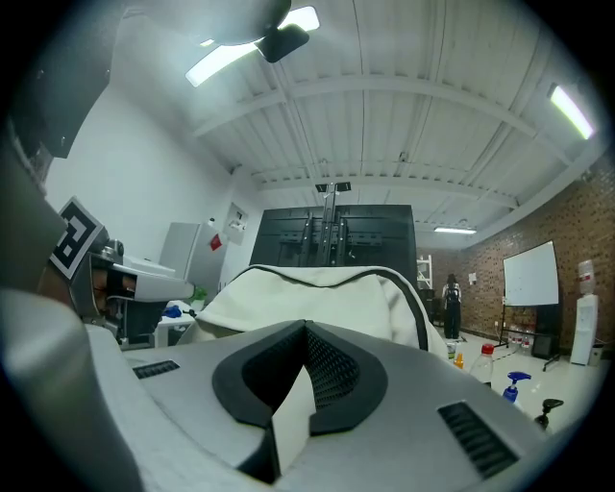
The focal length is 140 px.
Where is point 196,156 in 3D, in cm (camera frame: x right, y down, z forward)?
(-159.3, -129.0, 159.4)

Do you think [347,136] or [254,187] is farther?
[254,187]

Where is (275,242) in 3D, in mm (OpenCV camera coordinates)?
(-250, -25, 1114)

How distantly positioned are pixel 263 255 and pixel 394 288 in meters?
1.07

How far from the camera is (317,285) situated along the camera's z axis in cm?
24.4

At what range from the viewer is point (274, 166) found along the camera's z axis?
2.33 metres

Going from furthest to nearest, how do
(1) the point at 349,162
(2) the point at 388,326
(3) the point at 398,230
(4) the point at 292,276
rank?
(1) the point at 349,162 → (3) the point at 398,230 → (4) the point at 292,276 → (2) the point at 388,326

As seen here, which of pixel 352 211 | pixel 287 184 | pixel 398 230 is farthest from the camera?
pixel 287 184

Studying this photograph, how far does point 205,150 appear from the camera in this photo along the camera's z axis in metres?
1.71

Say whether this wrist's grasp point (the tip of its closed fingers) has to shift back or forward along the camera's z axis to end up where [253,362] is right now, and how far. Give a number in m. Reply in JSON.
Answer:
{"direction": "back", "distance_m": 0.048}

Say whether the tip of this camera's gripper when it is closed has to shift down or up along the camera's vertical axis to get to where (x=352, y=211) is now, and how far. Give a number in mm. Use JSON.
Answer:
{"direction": "up", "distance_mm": 292}

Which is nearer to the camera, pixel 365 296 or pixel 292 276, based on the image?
pixel 365 296

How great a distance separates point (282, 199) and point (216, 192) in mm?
1484

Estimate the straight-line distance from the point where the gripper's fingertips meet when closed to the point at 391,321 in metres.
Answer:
0.11

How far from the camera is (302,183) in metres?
2.52

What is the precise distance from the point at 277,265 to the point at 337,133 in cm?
180.8

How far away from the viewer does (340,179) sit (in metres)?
2.35

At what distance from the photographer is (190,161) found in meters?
1.53

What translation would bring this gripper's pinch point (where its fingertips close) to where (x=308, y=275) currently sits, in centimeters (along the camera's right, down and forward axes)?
(1.0, 0.1, 15.7)

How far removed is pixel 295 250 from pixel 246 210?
1.94 metres

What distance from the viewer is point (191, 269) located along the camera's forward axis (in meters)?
1.20

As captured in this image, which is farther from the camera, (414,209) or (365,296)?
(414,209)

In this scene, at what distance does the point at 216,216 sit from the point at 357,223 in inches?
82.90

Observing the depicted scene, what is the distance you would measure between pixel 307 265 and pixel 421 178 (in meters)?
2.56

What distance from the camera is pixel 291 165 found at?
7.438 ft

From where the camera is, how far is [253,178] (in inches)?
102.39

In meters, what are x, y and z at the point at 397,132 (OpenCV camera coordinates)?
(1.123, -1.424, 1.373)
